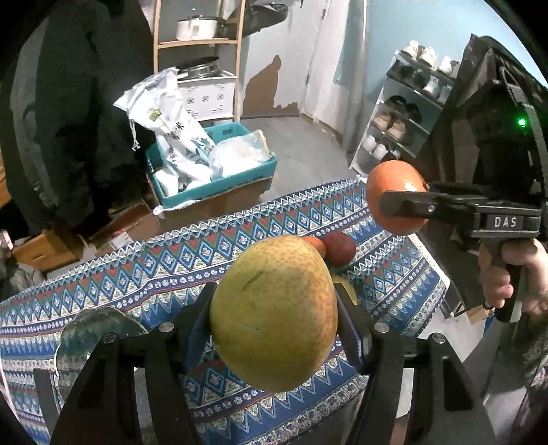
Ranking the teal crate at x=219, y=178 and the orange at x=391, y=178 by depth, the farther comes out as the teal crate.
The depth of the spot at x=319, y=179 is 118.4 cm.
The distance from the orange at x=391, y=178 to the patterned tablecloth at x=164, y=263 is 33.8 cm.
From the viewpoint of this photo, the patterned tablecloth at x=164, y=263 is 31.6 cm away.
As far as I can tell, the shoe rack at x=400, y=116 is 86.6 cm from the camera.
As far as I can tell, the red apple at x=339, y=246 is 37.1 cm from the camera.
